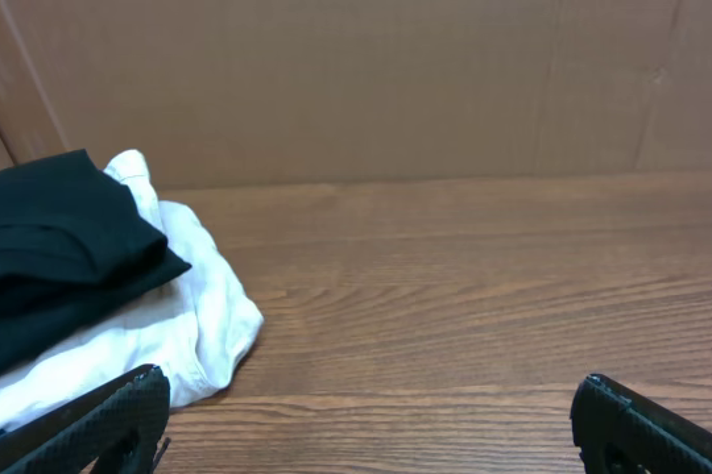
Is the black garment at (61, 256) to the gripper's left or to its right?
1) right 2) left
2
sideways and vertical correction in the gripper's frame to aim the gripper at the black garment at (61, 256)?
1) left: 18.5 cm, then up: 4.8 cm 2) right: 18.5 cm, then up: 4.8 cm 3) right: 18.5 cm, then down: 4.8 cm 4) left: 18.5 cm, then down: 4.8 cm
4
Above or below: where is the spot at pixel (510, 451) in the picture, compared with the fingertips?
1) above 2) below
2
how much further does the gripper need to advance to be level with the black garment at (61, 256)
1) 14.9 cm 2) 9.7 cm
1
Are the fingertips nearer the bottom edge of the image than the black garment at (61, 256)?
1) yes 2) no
1
